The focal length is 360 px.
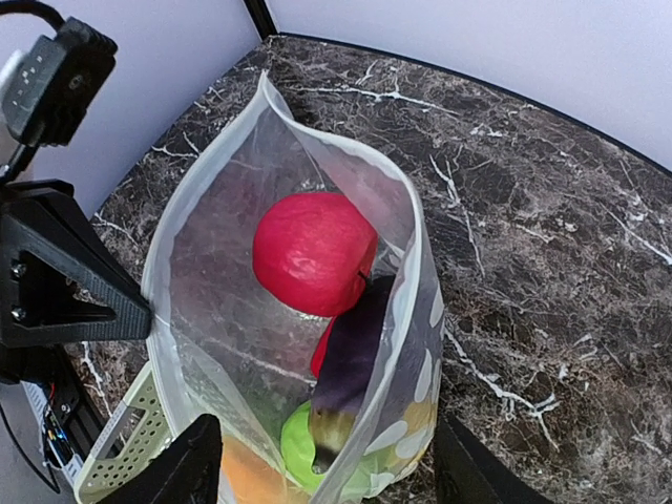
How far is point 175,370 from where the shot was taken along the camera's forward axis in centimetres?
13.6

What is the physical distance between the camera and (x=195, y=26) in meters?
0.584

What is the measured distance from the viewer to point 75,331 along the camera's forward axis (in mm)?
126

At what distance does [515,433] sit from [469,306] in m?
0.137

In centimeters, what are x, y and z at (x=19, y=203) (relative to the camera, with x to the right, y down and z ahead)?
(-12.6, -2.0, 10.9)

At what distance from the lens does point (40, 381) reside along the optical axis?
0.397m

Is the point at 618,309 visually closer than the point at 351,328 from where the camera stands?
No

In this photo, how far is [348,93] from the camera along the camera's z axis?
519 millimetres

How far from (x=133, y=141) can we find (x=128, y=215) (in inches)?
6.99

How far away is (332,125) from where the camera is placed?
0.495m

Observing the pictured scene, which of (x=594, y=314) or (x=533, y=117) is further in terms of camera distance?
(x=533, y=117)

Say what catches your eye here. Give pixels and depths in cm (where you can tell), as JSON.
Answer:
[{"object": "green apple", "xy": [302, 449]}, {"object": "magenta fruit", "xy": [312, 252], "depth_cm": 18.5}, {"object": "purple eggplant", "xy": [351, 352], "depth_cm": 19.3}, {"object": "red pepper", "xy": [320, 352]}]

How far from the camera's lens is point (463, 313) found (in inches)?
13.45

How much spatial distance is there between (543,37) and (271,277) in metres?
0.468

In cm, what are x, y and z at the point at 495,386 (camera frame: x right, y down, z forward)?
(16.2, 12.8, 30.3)

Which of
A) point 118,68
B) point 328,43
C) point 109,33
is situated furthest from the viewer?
point 328,43

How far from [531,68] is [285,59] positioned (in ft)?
1.413

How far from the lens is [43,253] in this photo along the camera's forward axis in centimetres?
11.2
